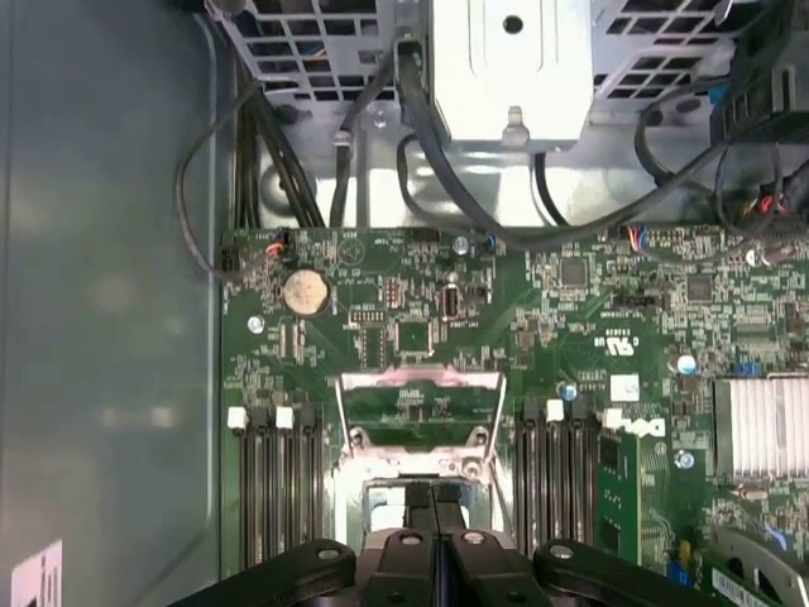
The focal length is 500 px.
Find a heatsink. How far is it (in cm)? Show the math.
Pixel: (759, 424)
Edges: (760, 378), (764, 476)
Span in the image = sqrt((764 - 760)^2 + (476 - 378)^2) = 98 px
Real span: about 4.3 cm
Distance from the camera = focal length * real span / span in the image = 500 * 4.3 / 98 = 21.9 cm
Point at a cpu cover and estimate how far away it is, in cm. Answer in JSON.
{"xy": [395, 378], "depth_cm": 22.7}
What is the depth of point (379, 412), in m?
0.228
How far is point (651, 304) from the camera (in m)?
0.224
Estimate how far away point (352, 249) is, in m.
0.232
